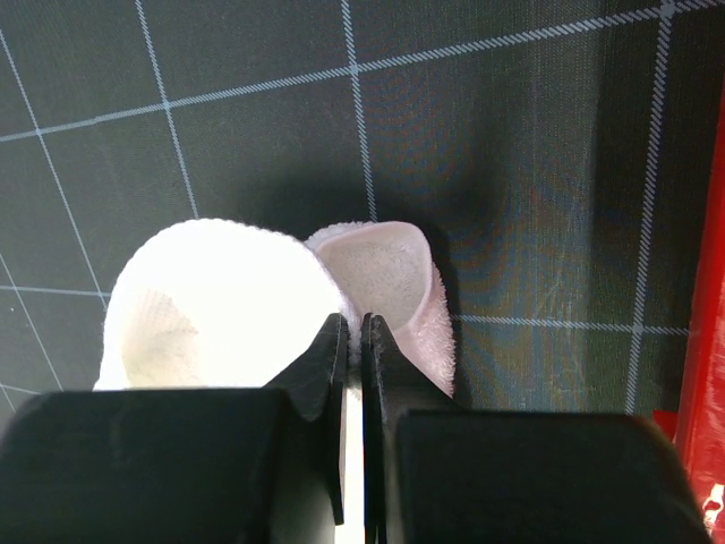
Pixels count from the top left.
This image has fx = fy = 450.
Which is nearer to us in this shot, the surface at (298,159) or the surface at (126,194)? Answer in a sentence.
Of the surface at (298,159) and the surface at (126,194), nearest the camera position is the surface at (298,159).
What distance is there between the surface at (633,409) and the surface at (121,197)? Answer in a sentence.
Between the surface at (633,409) and the surface at (121,197), the distance is 28.4 centimetres.
Can you tell me whether the surface at (633,409) or the surface at (121,197) is closer to the camera? Answer in a sentence.
Of the surface at (633,409) and the surface at (121,197), nearest the camera position is the surface at (633,409).
depth of the surface at (88,183)
Answer in a sentence.
The distance from the camera to the surface at (88,183) is 26.5 centimetres.
which one closer to camera, the surface at (349,215) or the surface at (77,214)? Answer in a sentence.
Comparing the surface at (349,215) and the surface at (77,214), the smaller distance from the camera belongs to the surface at (349,215).
What's the 3D distance the surface at (77,214) to the surface at (126,194)? Answer in a sentence.
As the crow flies, the surface at (77,214) to the surface at (126,194) is 5.3 centimetres.
